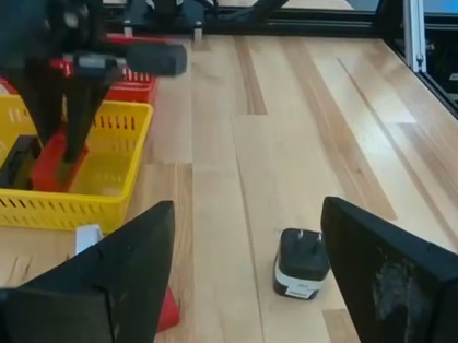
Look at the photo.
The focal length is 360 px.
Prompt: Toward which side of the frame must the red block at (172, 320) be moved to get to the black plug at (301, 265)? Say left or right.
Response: Right.

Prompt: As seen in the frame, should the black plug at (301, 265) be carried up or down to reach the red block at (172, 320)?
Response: Down.

